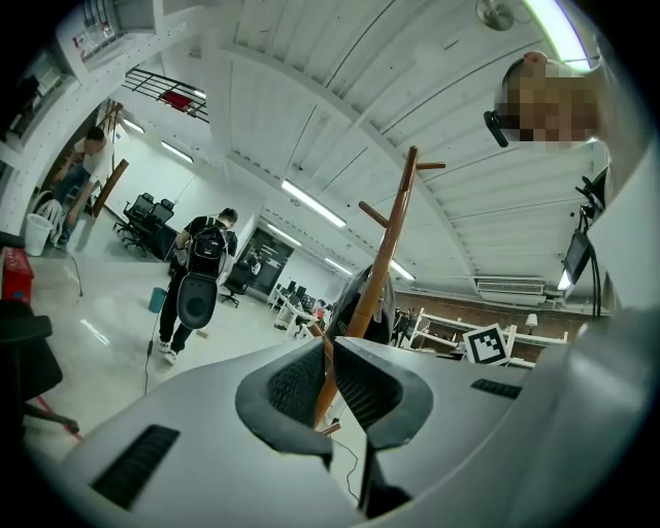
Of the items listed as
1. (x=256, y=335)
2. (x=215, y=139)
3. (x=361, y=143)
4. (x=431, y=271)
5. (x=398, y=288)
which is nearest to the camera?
(x=361, y=143)

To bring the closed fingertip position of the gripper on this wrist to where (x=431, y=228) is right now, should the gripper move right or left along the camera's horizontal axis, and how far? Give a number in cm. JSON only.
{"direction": "right", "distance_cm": 160.5}

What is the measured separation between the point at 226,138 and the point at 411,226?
355.0 centimetres

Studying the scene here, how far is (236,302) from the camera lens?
3.872m

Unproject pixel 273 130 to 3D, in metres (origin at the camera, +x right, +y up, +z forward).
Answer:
(-0.769, 1.839, 1.722)

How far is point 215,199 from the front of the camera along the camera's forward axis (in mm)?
3168

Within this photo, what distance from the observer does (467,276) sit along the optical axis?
2.486 metres

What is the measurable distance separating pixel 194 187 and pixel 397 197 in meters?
4.650

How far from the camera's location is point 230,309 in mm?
3256

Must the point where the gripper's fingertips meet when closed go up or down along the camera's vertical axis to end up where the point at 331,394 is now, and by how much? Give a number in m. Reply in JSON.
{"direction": "down", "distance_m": 0.182}

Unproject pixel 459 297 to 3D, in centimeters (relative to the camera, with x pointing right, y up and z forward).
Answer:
(334.9, -90.9, 328.0)

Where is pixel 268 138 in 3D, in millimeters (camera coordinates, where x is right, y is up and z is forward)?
(-906, 1858, 1894)

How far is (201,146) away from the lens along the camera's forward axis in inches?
98.17

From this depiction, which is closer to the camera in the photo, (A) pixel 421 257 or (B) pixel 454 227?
(B) pixel 454 227

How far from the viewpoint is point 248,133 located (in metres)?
1.889

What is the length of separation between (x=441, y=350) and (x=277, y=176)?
199.29 inches

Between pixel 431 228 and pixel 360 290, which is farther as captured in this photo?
pixel 431 228

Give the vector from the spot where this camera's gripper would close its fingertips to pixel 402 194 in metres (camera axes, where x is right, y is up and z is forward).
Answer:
(0.160, 0.209, 0.211)

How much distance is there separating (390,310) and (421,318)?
3792mm

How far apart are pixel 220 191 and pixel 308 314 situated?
3.749m

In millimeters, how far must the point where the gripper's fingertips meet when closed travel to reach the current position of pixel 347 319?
205

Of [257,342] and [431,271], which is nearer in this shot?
[257,342]

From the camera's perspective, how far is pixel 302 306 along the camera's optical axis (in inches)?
142.04

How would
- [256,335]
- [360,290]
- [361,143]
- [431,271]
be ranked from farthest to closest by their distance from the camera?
1. [431,271]
2. [256,335]
3. [361,143]
4. [360,290]

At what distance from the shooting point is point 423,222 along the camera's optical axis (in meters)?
2.155

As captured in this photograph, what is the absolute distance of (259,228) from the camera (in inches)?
182.95

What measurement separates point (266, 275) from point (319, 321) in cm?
228.0
